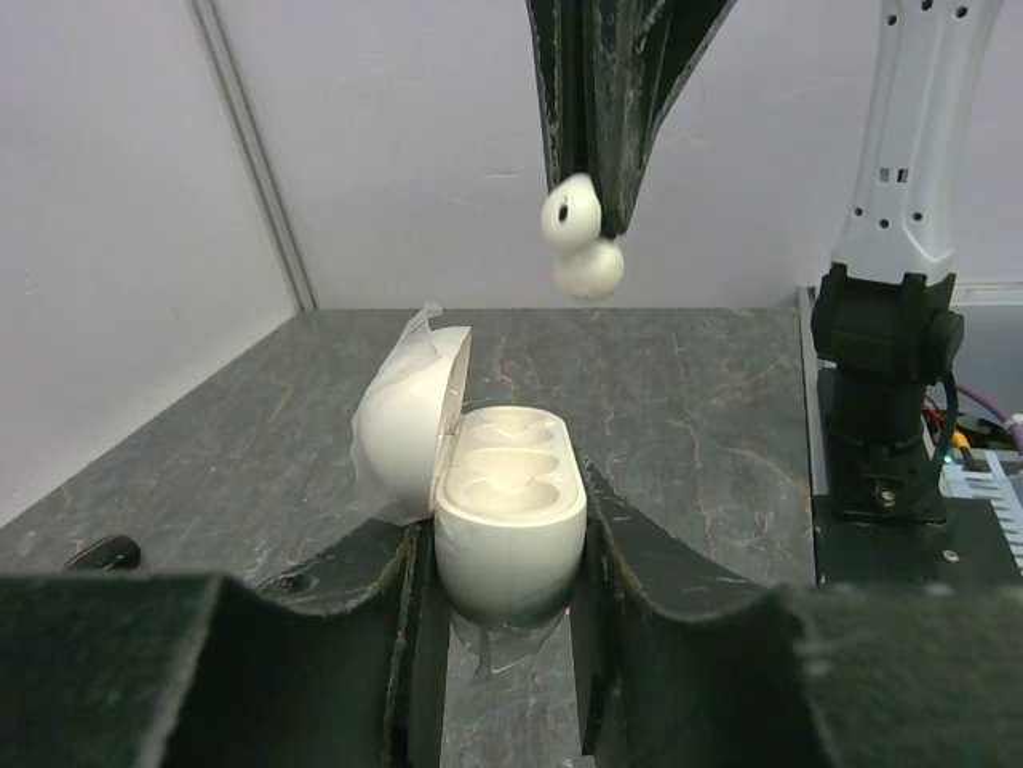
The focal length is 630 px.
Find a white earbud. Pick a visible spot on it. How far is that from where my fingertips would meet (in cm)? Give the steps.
Where the fingertips would meet: pixel (513, 465), depth: about 14.9 cm
White earbud: pixel (569, 215), depth: about 12.4 cm
Ahead = object depth - fingertip depth = 12.4 - 14.9 = -2.5 cm
Right of the fingertips: about 1.1 cm
Down from the fingertips: about -5.3 cm
Distance = sqrt(ahead^2 + right^2 + down^2) = sqrt((-2.5)^2 + 1.1^2 + (-5.3)^2) = 6.0 cm
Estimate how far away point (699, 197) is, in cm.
73.2
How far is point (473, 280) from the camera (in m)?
0.886
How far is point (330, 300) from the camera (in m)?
0.990
